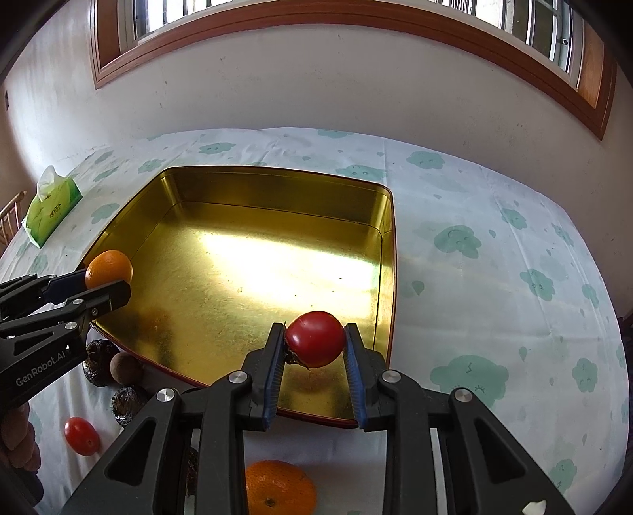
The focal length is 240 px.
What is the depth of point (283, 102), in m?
0.453
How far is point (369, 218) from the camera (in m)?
0.217
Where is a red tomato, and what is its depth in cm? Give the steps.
Pixel: (315, 336)
Edges: (291, 351), (341, 325)
Size in pixels = √((341 − 291)² + (351 − 325)²) = 56 px
Physical size ≈ 2.6 cm
Depth = focal length × physical size / size in pixels = 240 × 2.6 / 56 = 11.1 cm
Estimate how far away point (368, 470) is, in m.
0.105
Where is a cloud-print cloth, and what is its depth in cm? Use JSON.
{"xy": [504, 310], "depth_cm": 17.2}
